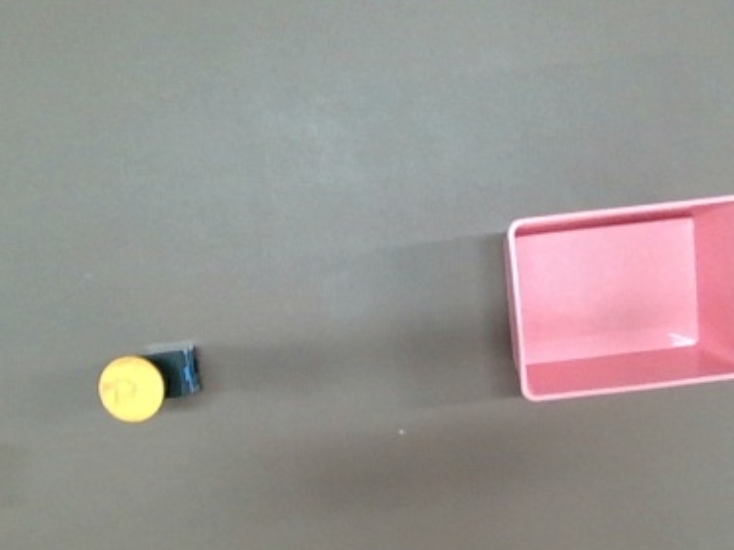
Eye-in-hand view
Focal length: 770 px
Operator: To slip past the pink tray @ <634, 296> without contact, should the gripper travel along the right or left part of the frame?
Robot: left
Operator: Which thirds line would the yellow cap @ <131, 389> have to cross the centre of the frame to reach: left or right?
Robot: right
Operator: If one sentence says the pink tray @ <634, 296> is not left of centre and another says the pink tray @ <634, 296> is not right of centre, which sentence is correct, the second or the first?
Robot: the first
